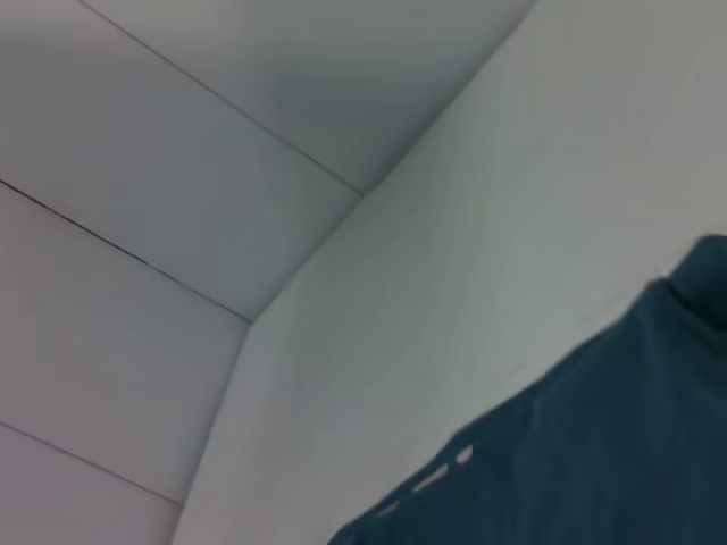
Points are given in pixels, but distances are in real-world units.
[request] Next, the distance between the point at (x=262, y=244) and the point at (x=366, y=369). Roughly is fine.
[reply] 533 mm
[request] Which is the far one, the point at (x=231, y=126) or the point at (x=685, y=36)?
[reply] the point at (x=231, y=126)
[request] Compute the depth of the point at (x=370, y=142) in camera coordinates. Roughly is fine.
[reply] 1025 mm
